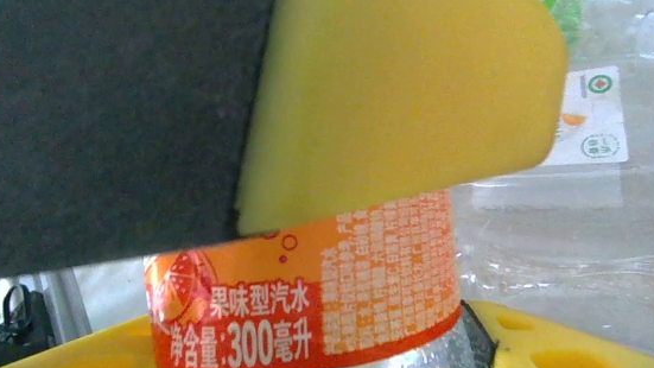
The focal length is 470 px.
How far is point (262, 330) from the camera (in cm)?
6.0
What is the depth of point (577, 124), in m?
0.247
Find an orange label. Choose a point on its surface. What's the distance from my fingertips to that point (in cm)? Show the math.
Where the fingertips would meet: pixel (328, 329), depth ≈ 9.3 cm
Orange label: pixel (354, 289), depth ≈ 6.3 cm
Forward = object depth - fingertip depth = 6.3 - 9.3 = -3.0 cm
Right of the fingertips ≈ 0.3 cm
Down from the fingertips ≈ -1.7 cm
Straight-line distance = √(forward² + right² + down²) = √((-3.0)² + 0.3² + (-1.7)²) = 3.5 cm
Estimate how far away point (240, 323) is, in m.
0.060
